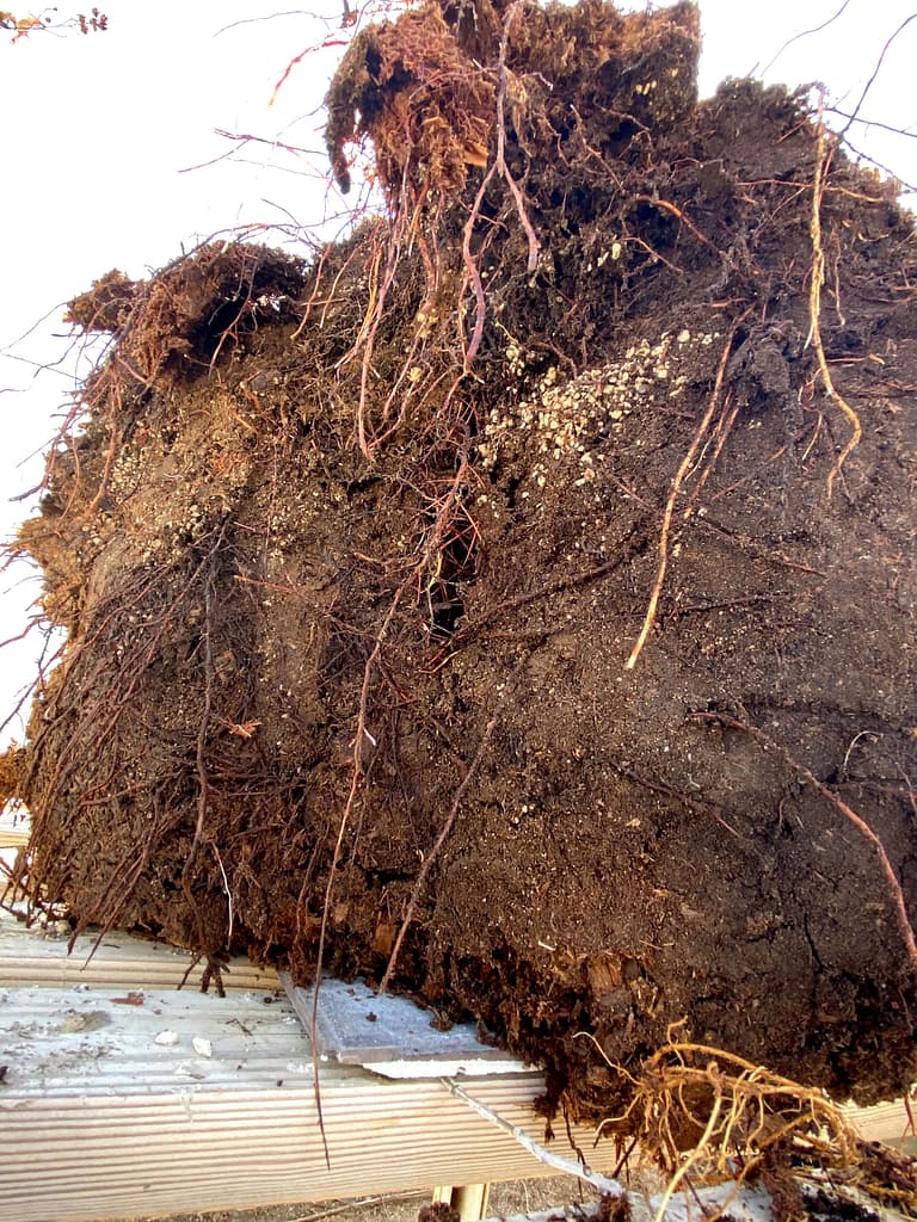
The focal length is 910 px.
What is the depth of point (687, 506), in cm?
46.5
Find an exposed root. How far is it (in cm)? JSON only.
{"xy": [814, 307], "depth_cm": 38.5}
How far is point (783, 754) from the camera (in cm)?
43.3
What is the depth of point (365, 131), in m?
0.43
